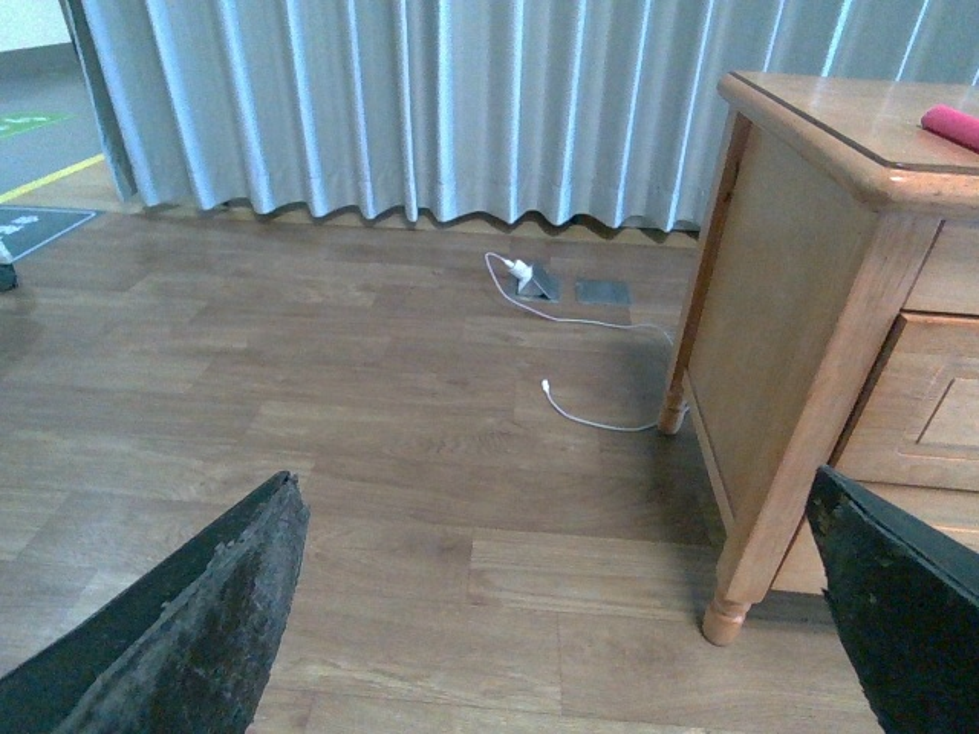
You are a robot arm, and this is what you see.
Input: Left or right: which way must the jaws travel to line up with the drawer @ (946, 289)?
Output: Should be right.
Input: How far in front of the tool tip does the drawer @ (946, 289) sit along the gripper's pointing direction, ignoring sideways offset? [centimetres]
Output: 29.9 cm ahead.
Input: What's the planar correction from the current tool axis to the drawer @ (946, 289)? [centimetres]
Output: You'd move 29.6 cm right and 8.5 cm down.
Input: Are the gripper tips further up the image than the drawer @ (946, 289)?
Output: No.
